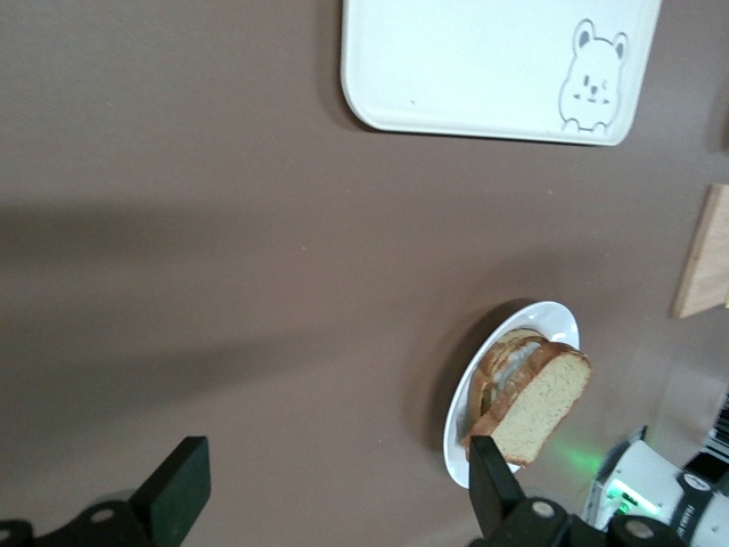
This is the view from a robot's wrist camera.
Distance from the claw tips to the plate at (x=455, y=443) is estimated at 31.9 centimeters.
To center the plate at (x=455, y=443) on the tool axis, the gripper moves 9.8 centimeters right and 13.1 centimeters down.
